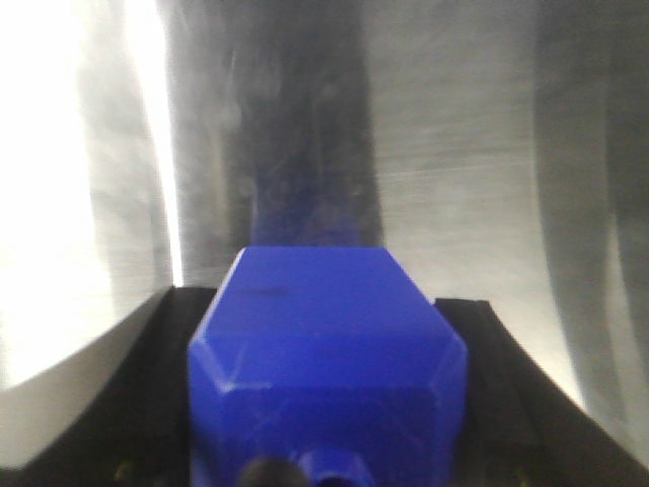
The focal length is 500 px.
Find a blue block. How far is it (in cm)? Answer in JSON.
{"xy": [328, 369], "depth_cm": 7.4}
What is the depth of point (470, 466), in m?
0.074
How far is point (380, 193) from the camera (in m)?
0.169
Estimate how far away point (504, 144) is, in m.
0.168
